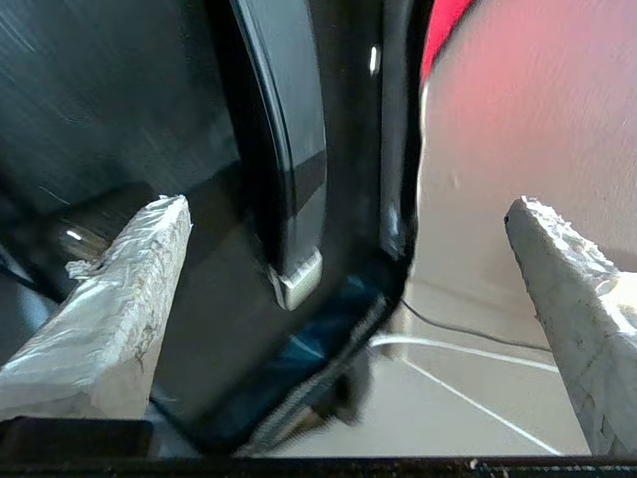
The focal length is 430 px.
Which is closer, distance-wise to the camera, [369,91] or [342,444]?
[369,91]

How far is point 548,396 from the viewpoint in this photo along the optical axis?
0.571 meters

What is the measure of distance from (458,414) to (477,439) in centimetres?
4.6

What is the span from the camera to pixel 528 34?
0.342 m

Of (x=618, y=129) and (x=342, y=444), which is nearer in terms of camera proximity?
(x=618, y=129)

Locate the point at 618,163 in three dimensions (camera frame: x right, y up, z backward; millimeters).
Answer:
(248, 62, -351)

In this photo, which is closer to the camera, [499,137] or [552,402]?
[499,137]

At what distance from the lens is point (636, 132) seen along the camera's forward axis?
1.081 feet

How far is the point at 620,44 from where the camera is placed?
0.306m

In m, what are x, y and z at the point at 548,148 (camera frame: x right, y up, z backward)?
(0.207, 0.082, -0.384)

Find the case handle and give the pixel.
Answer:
(296, 281)

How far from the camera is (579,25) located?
1.035 ft

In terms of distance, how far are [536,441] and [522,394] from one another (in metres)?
0.106

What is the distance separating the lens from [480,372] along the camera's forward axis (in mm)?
648

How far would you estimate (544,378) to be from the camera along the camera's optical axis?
55.7cm

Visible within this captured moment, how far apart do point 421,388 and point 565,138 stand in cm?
51.4

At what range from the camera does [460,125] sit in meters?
0.431

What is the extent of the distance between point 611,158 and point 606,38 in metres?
0.096
